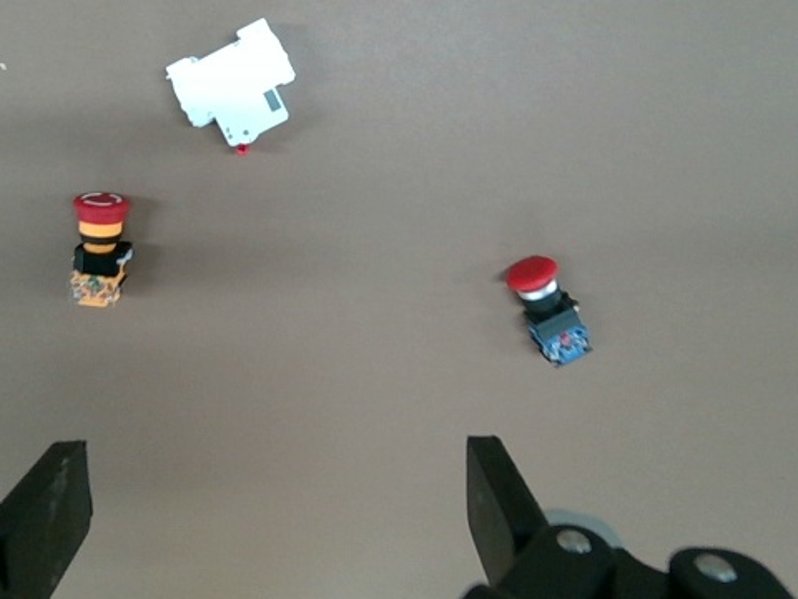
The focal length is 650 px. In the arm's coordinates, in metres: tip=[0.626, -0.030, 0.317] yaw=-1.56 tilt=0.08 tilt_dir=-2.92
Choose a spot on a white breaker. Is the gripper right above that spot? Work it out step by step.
White breaker: pixel (231, 84)
Where the gripper would land: (293, 213)
Gap right in the image ≈ -0.038 m
Gap up in the image ≈ 0.094 m
Image right, in the arm's axes = (cos(yaw), sin(yaw)) = (cos(-1.56), sin(-1.56)) = (0.011, -1.000)
Image up, in the arm's axes = (-sin(yaw), cos(yaw)) = (1.000, 0.011)
Move = gap right * image right + gap up * image up = -0.038 * (0.011, -1.000) + 0.094 * (1.000, 0.011) = (0.094, 0.039) m
Target = tip + move = (0.626, -0.030) + (0.094, 0.039) = (0.720, 0.009) m
Length of the move = sqrt(0.094^2 + 0.039^2) = 0.102 m
Lined up (within 0.02 m)? 0.102 >= 0.02, so no
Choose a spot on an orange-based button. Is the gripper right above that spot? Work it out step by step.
Orange-based button: pixel (98, 250)
Where the gripper would land: (293, 213)
Gap right in the image ≈ -0.136 m
Gap up in the image ≈ -0.020 m
Image right, in the arm's axes = (cos(yaw), sin(yaw)) = (cos(-1.56), sin(-1.56)) = (0.011, -1.000)
Image up, in the arm's axes = (-sin(yaw), cos(yaw)) = (1.000, 0.011)
Move = gap right * image right + gap up * image up = -0.136 * (0.011, -1.000) + (-0.020) * (1.000, 0.011) = (-0.021, 0.136) m
Target = tip + move = (0.626, -0.030) + (-0.021, 0.136) = (0.605, 0.106) m
Length of the move = sqrt((-0.021)^2 + 0.136^2) = 0.138 m
Lined up (within 0.02 m)? 0.138 >= 0.02, so no
